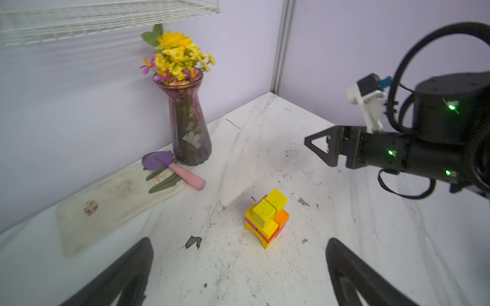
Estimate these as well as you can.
Query: How far is the yellow block seen at (278, 200) from the end of the gripper fingers?
Result: 227 mm
